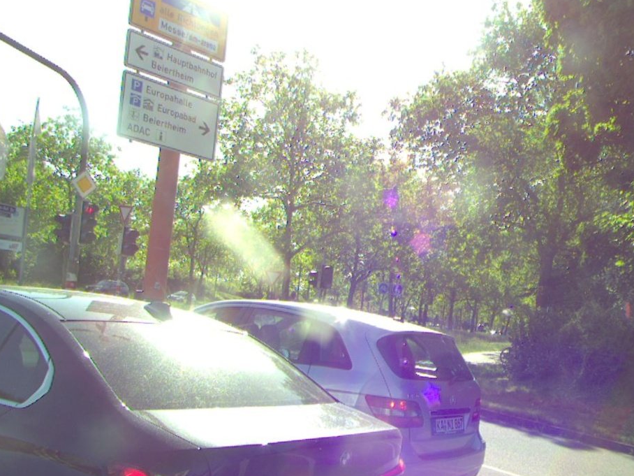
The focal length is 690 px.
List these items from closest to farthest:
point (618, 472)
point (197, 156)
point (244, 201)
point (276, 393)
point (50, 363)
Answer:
point (50, 363) → point (276, 393) → point (618, 472) → point (197, 156) → point (244, 201)

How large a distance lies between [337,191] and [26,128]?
1940 centimetres

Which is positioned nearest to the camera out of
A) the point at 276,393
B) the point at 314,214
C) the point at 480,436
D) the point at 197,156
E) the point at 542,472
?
the point at 276,393

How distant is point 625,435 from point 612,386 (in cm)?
342

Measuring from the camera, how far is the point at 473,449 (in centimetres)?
559

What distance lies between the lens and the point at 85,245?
47.3 ft

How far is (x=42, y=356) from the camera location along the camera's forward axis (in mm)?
2784

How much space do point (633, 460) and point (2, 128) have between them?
38.0m

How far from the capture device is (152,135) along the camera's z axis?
13616mm

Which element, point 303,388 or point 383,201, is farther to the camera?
point 383,201

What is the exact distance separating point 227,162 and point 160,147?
79.0 feet

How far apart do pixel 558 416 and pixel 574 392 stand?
2.42 meters

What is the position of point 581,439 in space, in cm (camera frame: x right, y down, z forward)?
(461, 334, 1127)

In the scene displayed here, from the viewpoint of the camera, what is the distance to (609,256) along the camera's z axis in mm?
14830

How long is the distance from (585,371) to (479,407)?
10161 mm

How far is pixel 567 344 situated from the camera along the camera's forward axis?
16.1 meters

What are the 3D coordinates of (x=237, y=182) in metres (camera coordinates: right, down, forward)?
(-3.69, -2.47, 34.45)

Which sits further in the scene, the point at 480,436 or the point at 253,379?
the point at 480,436

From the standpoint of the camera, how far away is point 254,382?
10.7 feet

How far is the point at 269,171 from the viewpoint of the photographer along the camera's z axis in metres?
34.5

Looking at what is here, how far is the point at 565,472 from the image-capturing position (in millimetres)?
8230

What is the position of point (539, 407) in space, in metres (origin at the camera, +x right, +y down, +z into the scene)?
(4.69, 3.40, 13.84)

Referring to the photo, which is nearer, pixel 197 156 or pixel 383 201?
pixel 197 156
